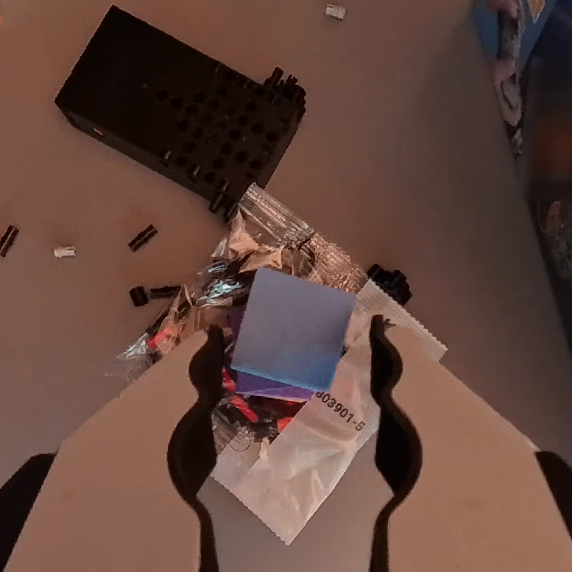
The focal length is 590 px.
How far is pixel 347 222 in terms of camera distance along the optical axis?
319mm

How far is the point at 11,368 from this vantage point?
302 mm

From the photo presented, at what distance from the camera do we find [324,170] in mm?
326

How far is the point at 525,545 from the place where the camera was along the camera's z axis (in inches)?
2.84

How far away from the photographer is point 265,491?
0.909 feet

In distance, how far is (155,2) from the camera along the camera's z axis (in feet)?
1.147

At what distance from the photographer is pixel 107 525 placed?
0.076 meters
